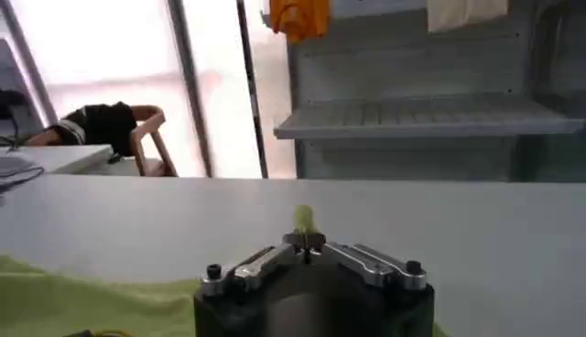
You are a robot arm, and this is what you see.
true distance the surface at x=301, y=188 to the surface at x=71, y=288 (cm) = 30.9
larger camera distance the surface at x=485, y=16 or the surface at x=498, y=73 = surface at x=498, y=73
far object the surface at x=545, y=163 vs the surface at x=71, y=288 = surface at x=545, y=163
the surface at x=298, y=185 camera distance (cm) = 49.1
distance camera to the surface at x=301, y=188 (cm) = 48.2
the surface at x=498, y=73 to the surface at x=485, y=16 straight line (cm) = 44.9
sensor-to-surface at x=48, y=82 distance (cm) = 205.1
